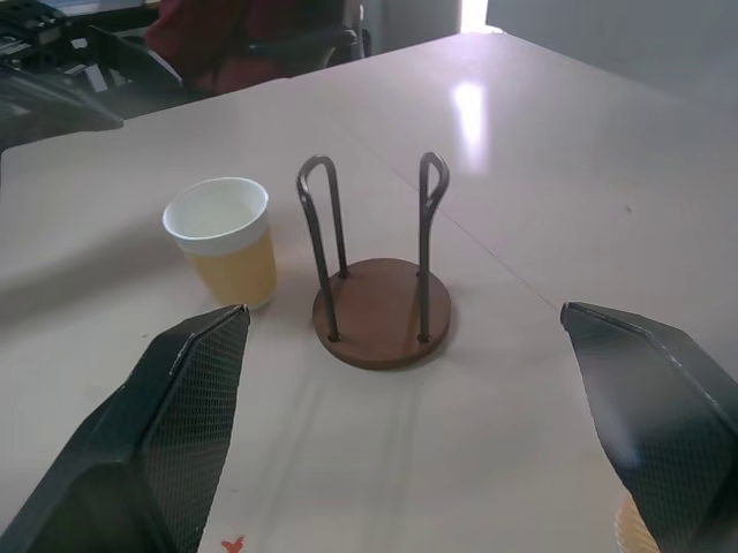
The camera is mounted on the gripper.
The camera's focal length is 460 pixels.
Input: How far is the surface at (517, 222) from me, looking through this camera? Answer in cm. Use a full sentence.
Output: From the lens, the surface at (517, 222) is about 41.1 cm away.
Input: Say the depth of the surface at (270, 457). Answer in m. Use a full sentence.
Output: The distance from the camera to the surface at (270, 457) is 0.268 m.
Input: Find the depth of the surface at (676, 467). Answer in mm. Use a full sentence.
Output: From the viewpoint of this photo, the surface at (676, 467) is 68 mm away.
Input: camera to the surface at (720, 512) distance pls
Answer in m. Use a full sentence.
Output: The z-distance from the camera to the surface at (720, 512) is 0.063 m.
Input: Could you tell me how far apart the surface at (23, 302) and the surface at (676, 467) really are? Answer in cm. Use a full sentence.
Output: Going straight from the surface at (23, 302) to the surface at (676, 467) covers 44.7 cm.
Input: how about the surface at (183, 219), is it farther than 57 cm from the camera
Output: no
